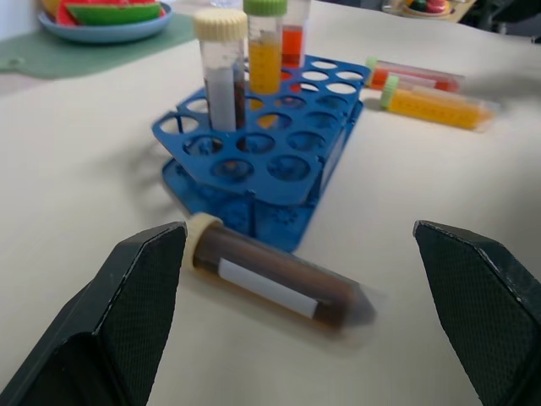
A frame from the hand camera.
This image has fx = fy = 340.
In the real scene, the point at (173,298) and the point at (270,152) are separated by 152 millimetres, point to point.
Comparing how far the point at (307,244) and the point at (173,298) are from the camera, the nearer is the point at (173,298).
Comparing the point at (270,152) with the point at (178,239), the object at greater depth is the point at (270,152).
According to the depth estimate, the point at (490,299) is 66 millimetres from the camera.
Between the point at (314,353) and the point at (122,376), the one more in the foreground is the point at (122,376).
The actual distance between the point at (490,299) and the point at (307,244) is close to 156 millimetres.
